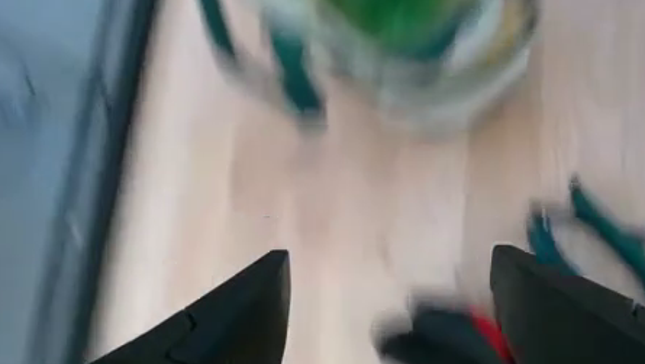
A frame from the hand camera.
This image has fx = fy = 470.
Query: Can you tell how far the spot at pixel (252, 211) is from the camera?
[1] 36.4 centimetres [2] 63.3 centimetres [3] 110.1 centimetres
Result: [1]
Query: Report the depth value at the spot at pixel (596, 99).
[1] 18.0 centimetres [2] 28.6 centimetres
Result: [2]
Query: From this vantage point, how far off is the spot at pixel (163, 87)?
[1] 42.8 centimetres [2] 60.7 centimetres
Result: [1]
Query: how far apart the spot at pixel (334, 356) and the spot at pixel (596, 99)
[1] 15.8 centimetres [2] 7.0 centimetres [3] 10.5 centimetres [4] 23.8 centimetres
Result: [4]
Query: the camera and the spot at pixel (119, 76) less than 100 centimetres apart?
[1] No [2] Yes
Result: [2]
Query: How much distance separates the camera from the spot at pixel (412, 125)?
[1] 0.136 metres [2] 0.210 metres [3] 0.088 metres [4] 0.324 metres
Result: [4]
